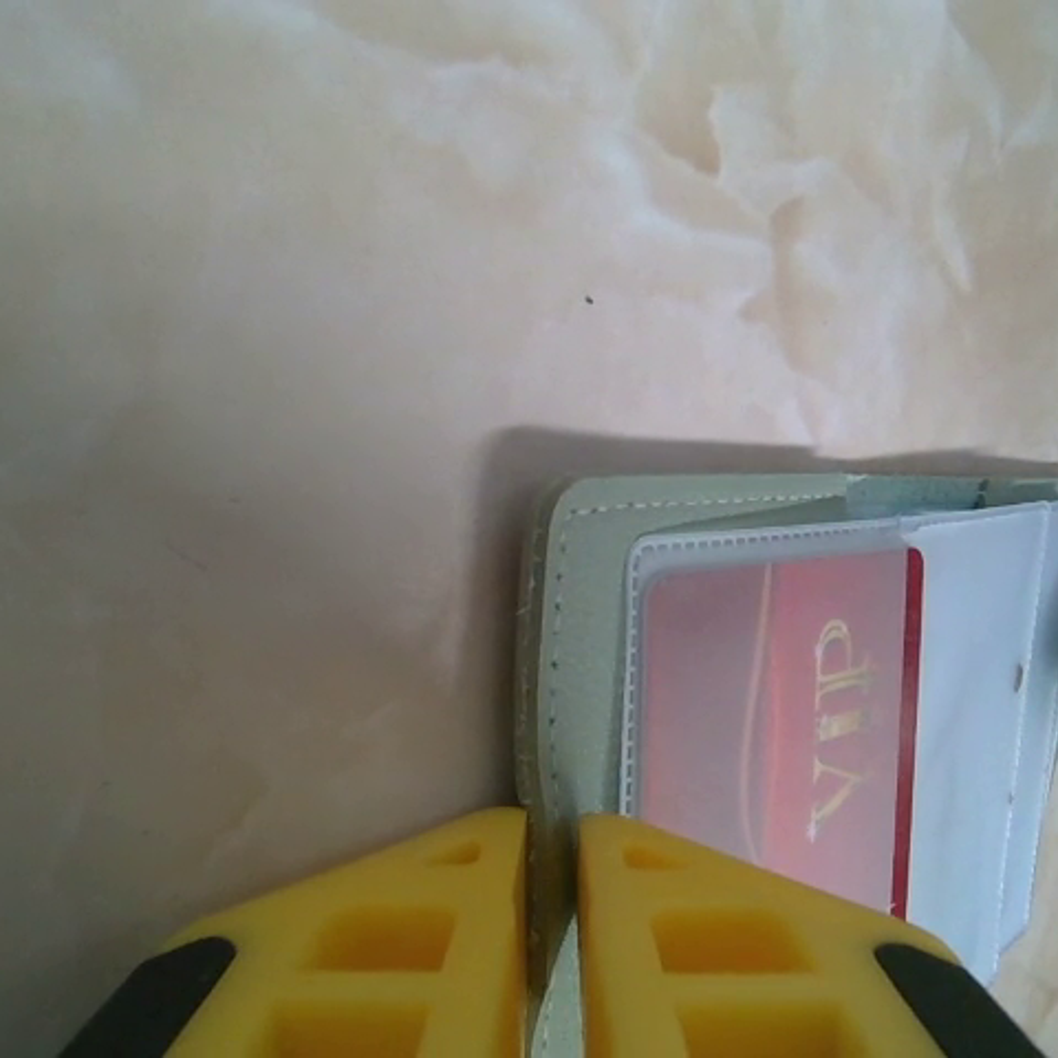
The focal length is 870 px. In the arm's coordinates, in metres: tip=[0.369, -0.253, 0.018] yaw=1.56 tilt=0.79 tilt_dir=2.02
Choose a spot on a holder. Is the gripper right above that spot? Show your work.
Holder: at (583, 640)
Going straight down, the gripper lands at: (552, 852)
Gap right in the image ~ 0.003 m
Gap up in the image ~ 0.023 m
Image right, in the arm's axes = (cos(yaw), sin(yaw)) = (cos(1.56), sin(1.56)) = (0.011, 1.000)
Image up, in the arm's axes = (-sin(yaw), cos(yaw)) = (-1.000, 0.011)
Move = gap right * image right + gap up * image up = 0.003 * (0.011, 1.000) + 0.023 * (-1.000, 0.011) = (-0.023, 0.003) m
Target = tip + move = (0.369, -0.253) + (-0.023, 0.003) = (0.346, -0.250) m
Distance to move = sqrt((-0.023)**2 + 0.003**2) = 0.023 m
Lined up (within 0.02 m)? 0.023 >= 0.02, so no
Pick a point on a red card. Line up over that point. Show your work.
Red card: at (781, 728)
Going straight down, the gripper lands at: (552, 852)
Gap right in the image ~ 0.038 m
Gap up in the image ~ 0.005 m
Image right, in the arm's axes = (cos(yaw), sin(yaw)) = (cos(1.56), sin(1.56)) = (0.011, 1.000)
Image up, in the arm's axes = (-sin(yaw), cos(yaw)) = (-1.000, 0.011)
Move = gap right * image right + gap up * image up = 0.038 * (0.011, 1.000) + 0.005 * (-1.000, 0.011) = (-0.005, 0.038) m
Target = tip + move = (0.369, -0.253) + (-0.005, 0.038) = (0.364, -0.215) m
Distance to move = sqrt((-0.005)**2 + 0.038**2) = 0.038 m
Lined up before the move (within 0.02 m)? 0.038 >= 0.02, so no
